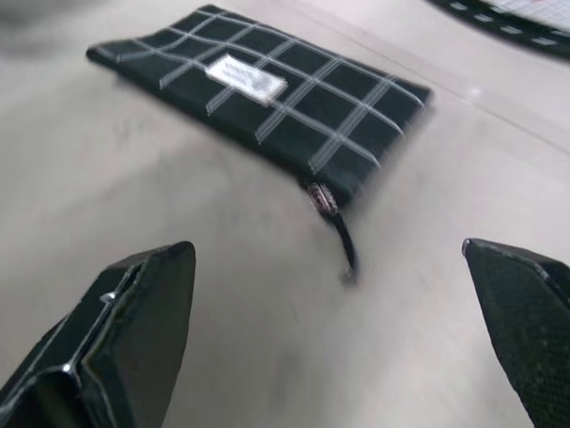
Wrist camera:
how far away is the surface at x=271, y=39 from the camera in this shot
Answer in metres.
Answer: It's about 0.264 m away.
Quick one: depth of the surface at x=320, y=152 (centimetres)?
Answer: Approximately 20.2 cm.
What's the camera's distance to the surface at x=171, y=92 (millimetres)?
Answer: 226 mm, roughly.
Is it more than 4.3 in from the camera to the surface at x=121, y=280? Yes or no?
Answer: no
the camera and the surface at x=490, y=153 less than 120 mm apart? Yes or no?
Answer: no
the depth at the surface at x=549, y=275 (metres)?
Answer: It's roughly 0.068 m from the lens.
